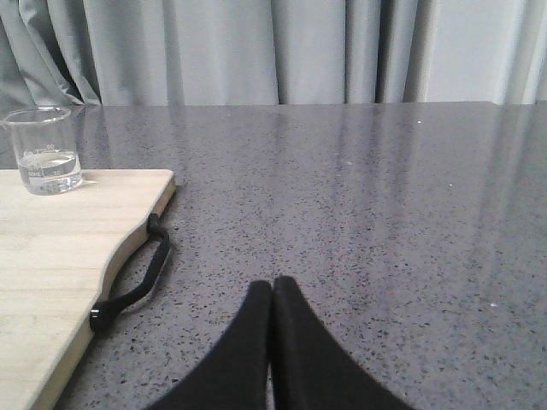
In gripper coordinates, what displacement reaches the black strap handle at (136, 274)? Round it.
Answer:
left: 0.09 m, down: 0.07 m, forward: 0.14 m
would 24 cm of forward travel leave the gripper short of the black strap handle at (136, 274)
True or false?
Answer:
false
